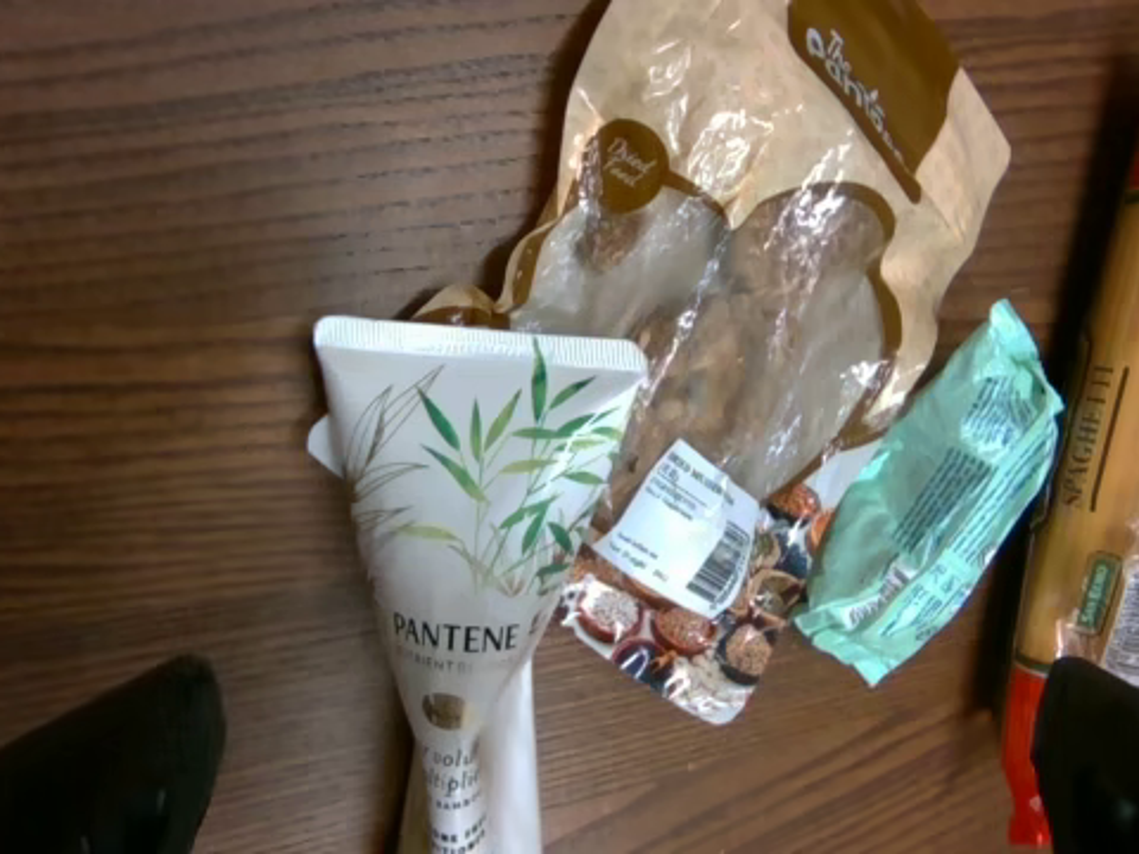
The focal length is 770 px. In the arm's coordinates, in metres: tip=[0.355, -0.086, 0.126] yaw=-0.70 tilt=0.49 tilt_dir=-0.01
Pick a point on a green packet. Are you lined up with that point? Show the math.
Green packet: at (947, 485)
Going straight down, the gripper lands at: (458, 509)
Offset right in the image ≈ 0.163 m
Offset up in the image ≈ -0.008 m (measured parallel to the ground, though from here the point appears above the landing spot)
Image right, in the arm's axes = (cos(yaw), sin(yaw)) = (cos(-0.70), sin(-0.70)) = (0.765, -0.644)
Image up, in the arm's axes = (-sin(yaw), cos(yaw)) = (0.644, 0.765)
Move = offset right · image right + offset up · image up = 0.163 · (0.765, -0.644) + (-0.008) · (0.644, 0.765) = (0.120, -0.111) m
Target = tip + move = (0.355, -0.086) + (0.120, -0.111) = (0.475, -0.197) m
Distance to move = √(0.120² + (-0.111)²) = 0.163 m
Lined up (within 0.02 m)? 0.163 ≥ 0.02, so no
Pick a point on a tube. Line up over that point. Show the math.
Tube: at (478, 413)
Going straight down, the gripper lands at: (458, 509)
Offset right in the image ≈ 0.006 m
Offset up in the image ≈ 0.022 m
Image right, in the arm's axes = (cos(yaw), sin(yaw)) = (cos(-0.70), sin(-0.70)) = (0.765, -0.644)
Image up, in the arm's axes = (-sin(yaw), cos(yaw)) = (0.644, 0.765)
Move = offset right · image right + offset up · image up = 0.006 · (0.765, -0.644) + 0.022 · (0.644, 0.765) = (0.019, 0.013) m
Target = tip + move = (0.355, -0.086) + (0.019, 0.013) = (0.374, -0.073) m
Distance to move = √(0.019² + 0.013²) = 0.023 m
Already lined up (within 0.02 m)? 0.023 ≥ 0.02, so no
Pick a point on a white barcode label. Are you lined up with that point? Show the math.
White barcode label: at (677, 542)
Going straight down, the gripper lands at: (458, 509)
Offset right in the image ≈ 0.065 m
Offset up in the image ≈ -0.018 m
Image right, in the arm's axes = (cos(yaw), sin(yaw)) = (cos(-0.70), sin(-0.70)) = (0.765, -0.644)
Image up, in the arm's axes = (-sin(yaw), cos(yaw)) = (0.644, 0.765)
Move = offset right · image right + offset up · image up = 0.065 · (0.765, -0.644) + (-0.018) · (0.644, 0.765) = (0.038, -0.056) m
Target = tip + move = (0.355, -0.086) + (0.038, -0.056) = (0.393, -0.142) m
Distance to move = √(0.038² + (-0.056)²) = 0.068 m
Lined up (within 0.02 m)? 0.068 ≥ 0.02, so no
